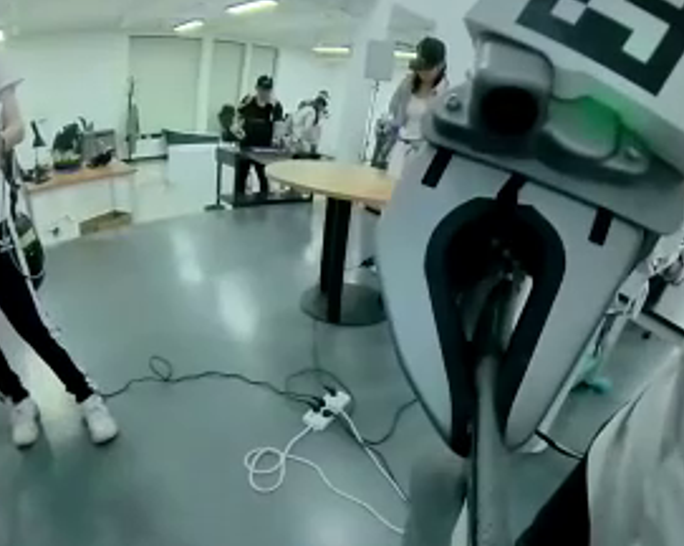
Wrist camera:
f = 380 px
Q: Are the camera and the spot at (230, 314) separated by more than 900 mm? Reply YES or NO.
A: YES
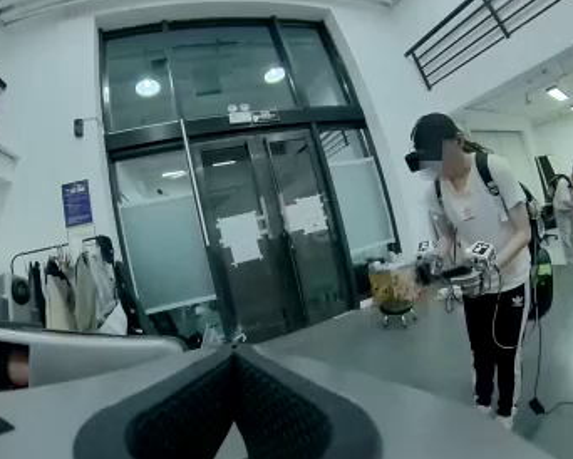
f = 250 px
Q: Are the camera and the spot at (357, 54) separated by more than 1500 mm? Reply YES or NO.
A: YES
